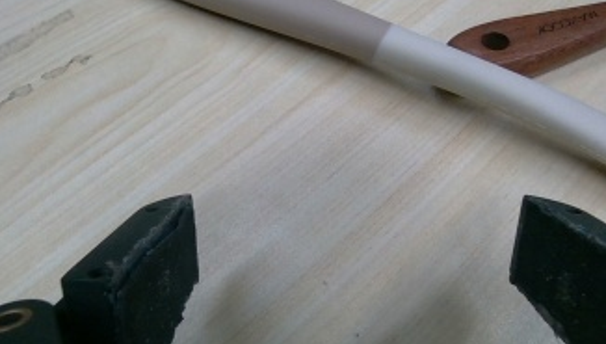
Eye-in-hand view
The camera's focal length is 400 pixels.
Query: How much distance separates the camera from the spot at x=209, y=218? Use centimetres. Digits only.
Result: 12.6
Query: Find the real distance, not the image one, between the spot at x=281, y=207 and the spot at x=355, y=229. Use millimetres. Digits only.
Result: 24
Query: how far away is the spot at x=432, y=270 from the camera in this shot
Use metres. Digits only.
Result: 0.115
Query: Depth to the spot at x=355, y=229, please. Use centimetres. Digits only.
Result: 12.2
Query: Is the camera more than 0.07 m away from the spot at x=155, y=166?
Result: Yes.
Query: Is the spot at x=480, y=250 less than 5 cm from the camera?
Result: No.
